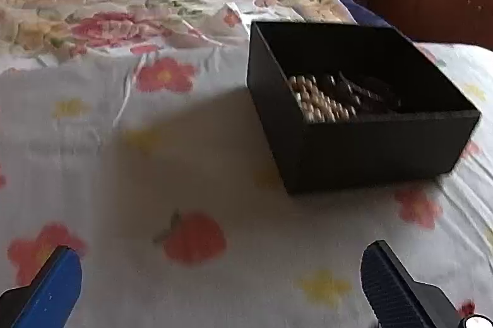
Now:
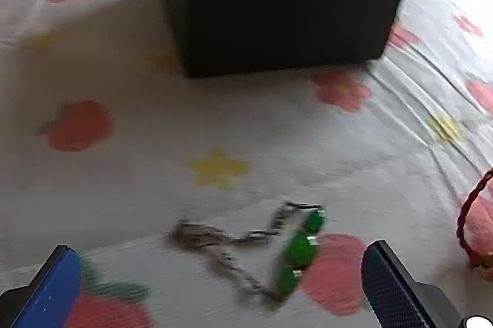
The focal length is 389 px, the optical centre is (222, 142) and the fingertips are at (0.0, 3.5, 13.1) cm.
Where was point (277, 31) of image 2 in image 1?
[373, 159]
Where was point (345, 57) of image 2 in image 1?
[422, 175]
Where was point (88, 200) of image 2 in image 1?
[212, 314]
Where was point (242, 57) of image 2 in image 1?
[340, 178]
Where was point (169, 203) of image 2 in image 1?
[285, 319]
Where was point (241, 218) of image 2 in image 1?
out of view
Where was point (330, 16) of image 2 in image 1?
[418, 145]
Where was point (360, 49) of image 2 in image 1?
[436, 169]
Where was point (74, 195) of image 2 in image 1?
[198, 309]
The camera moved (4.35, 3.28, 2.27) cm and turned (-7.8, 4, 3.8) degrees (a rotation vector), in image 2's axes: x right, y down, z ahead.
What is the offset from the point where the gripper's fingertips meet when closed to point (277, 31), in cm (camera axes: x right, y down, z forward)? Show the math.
Same point in image 1: (373, 159)
Lens distortion: too large to triangulate
Depth by eye: about 19.7 cm
Right of the camera: about 2.9 cm
Down from the camera: about -5.8 cm
Offset = (right, down, depth) - fingertips = (2.9, -5.8, 19.7) - (0.0, 3.5, 13.1) = (2.9, -9.3, 6.6) cm
Would closing now pinch that exact spot? no
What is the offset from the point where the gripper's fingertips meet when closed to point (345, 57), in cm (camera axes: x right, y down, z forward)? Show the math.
Same point in image 1: (422, 175)
Lens distortion: too large to triangulate
Depth by eye: about 22.3 cm
Right of the camera: about 7.5 cm
Down from the camera: about -5.2 cm
Offset = (right, down, depth) - fingertips = (7.5, -5.2, 22.3) - (0.0, 3.5, 13.1) = (7.5, -8.7, 9.2) cm
Would closing now pinch that exact spot? no
